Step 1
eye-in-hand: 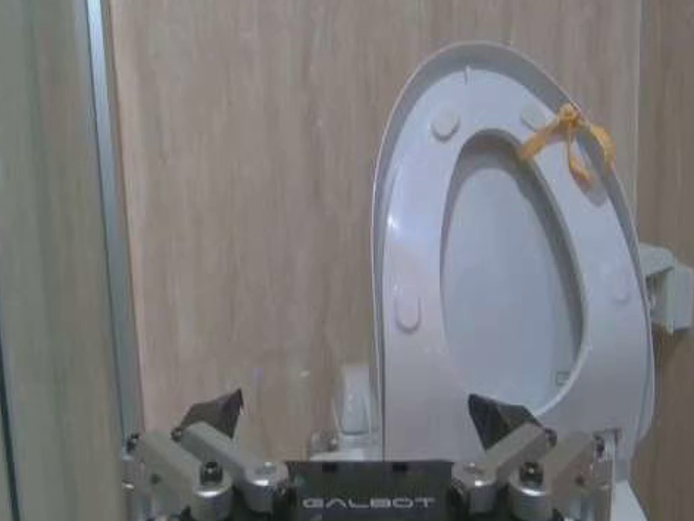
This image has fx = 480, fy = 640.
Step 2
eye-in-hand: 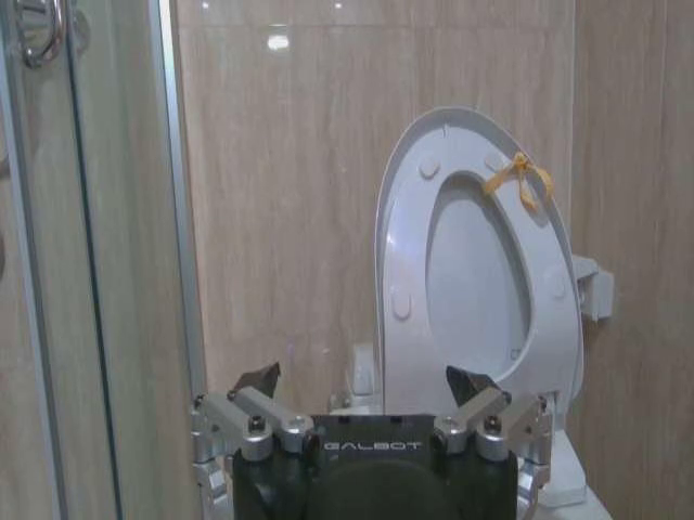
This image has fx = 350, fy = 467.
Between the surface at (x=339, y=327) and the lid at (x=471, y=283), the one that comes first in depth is the lid at (x=471, y=283).
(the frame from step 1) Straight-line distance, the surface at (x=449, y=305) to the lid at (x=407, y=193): 0.14 m.
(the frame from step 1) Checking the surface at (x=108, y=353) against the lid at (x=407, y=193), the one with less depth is the lid at (x=407, y=193).
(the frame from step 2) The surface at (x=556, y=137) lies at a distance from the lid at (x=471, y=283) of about 0.56 m.
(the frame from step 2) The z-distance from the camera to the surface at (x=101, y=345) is 0.55 m.
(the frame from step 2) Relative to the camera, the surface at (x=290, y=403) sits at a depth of 0.96 m.
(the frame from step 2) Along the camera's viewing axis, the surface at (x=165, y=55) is 0.83 m out.
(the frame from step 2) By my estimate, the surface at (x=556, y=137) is 1.02 m from the camera.
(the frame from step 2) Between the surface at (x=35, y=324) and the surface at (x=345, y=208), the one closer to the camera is the surface at (x=35, y=324).
